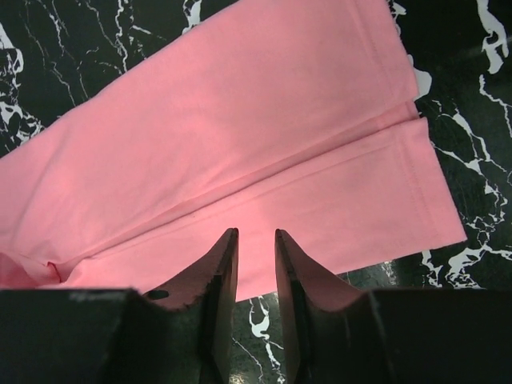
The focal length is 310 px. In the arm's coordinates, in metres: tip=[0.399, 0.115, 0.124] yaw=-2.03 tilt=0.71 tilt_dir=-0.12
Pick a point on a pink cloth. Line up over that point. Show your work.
Pink cloth: pixel (273, 120)
Going straight down, the gripper lands at: (295, 192)
Offset right in the picture ≈ -0.018 m
Offset up in the picture ≈ 0.056 m
Picture right, in the arm's axes = (cos(yaw), sin(yaw)) = (cos(-2.03), sin(-2.03)) = (-0.443, -0.896)
Picture up, in the arm's axes = (-sin(yaw), cos(yaw)) = (0.896, -0.443)
Move = offset right * picture right + offset up * picture up = -0.018 * (-0.443, -0.896) + 0.056 * (0.896, -0.443) = (0.058, -0.009) m
New position = tip + move = (0.399, 0.115) + (0.058, -0.009) = (0.457, 0.106) m
Length of the move = sqrt(0.058^2 + (-0.009)^2) = 0.059 m
Already lined up (within 0.02 m)? 0.059 >= 0.02, so no
